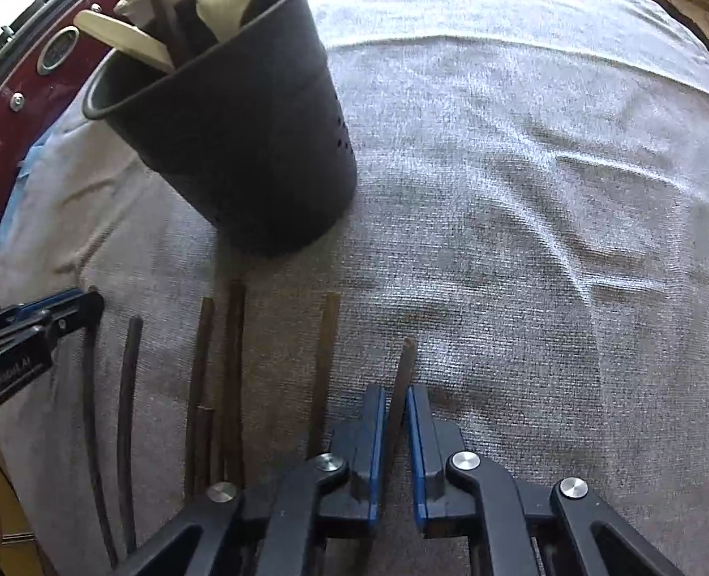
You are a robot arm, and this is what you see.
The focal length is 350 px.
The front-to-back separation from the holder seen at <250, 130> back to the spot at pixel <363, 263> is 5.7 centimeters.
The front-to-back separation from the spot at pixel <260, 84> back to the spot at pixel <418, 74> is 10.2 centimeters.
The front-to-back separation from the spot at pixel <200, 156> back to the spot at pixel <358, 112> is 8.6 centimeters.
The scene depth at the spot at pixel <469, 26> is 19.4 centimeters.
Going straight from the holder seen at <250, 130> to the spot at pixel <358, 112> covers 10.6 centimeters.
From the viewpoint of this photo, the spot at pixel <213, 473> is 13.1 centimeters away.
